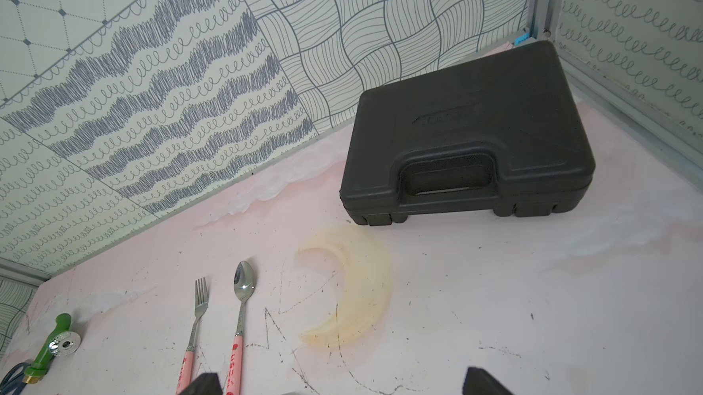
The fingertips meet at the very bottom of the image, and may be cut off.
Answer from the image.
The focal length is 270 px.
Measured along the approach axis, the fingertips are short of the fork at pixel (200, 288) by 28 cm.
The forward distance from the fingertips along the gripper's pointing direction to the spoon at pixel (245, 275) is 25 cm.
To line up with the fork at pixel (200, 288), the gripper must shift left.
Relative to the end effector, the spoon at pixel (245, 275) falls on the left.
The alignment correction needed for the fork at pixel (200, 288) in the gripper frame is 22 cm to the left and 17 cm down.
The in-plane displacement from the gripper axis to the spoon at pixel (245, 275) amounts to 13 cm to the left and 13 cm down.
